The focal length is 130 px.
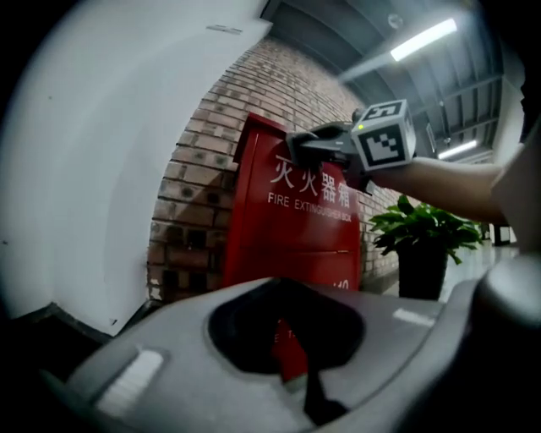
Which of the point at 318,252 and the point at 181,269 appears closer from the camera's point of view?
the point at 318,252

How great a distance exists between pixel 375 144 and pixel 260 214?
0.19 m

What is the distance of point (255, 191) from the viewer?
203 millimetres

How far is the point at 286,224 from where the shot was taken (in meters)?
0.22

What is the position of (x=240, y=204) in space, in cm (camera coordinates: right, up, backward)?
(-5.1, 1.6, -19.0)

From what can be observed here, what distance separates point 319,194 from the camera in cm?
26.5

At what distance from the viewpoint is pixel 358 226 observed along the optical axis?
1.050 feet

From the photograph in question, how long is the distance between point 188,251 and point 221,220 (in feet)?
0.42

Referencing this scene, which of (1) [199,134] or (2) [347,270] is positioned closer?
(2) [347,270]

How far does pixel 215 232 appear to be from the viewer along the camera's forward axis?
347 millimetres

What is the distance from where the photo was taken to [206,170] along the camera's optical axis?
0.35 m

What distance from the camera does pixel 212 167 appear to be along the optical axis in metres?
0.36

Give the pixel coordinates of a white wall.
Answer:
(101, 168)

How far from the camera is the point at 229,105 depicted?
412mm

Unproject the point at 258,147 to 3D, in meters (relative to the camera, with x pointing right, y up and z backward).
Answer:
(-0.029, 0.123, -0.216)

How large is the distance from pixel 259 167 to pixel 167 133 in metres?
0.32

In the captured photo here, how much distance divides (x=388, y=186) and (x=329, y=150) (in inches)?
4.62

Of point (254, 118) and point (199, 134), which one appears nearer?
point (254, 118)

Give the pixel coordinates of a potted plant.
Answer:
(423, 240)
